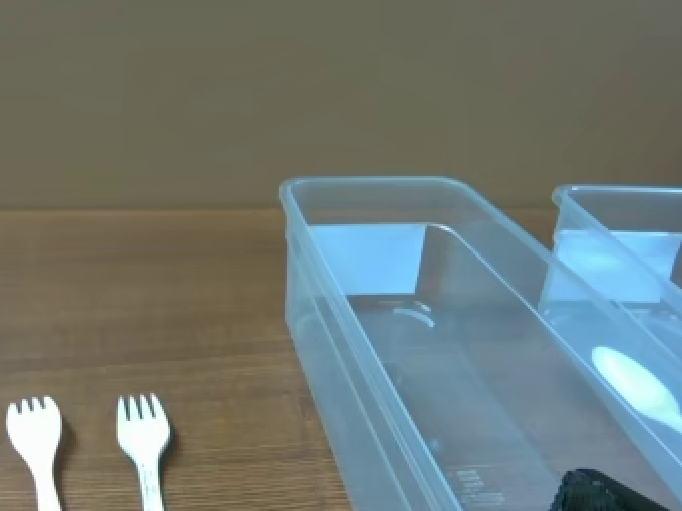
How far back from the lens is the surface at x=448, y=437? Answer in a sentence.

It's 0.38m away.

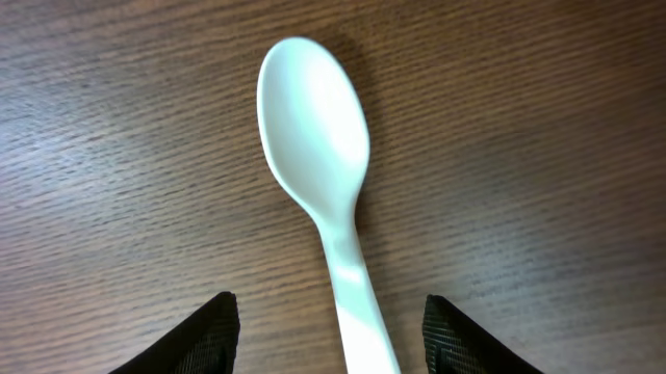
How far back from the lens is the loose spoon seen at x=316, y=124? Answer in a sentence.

It's 0.10m away.

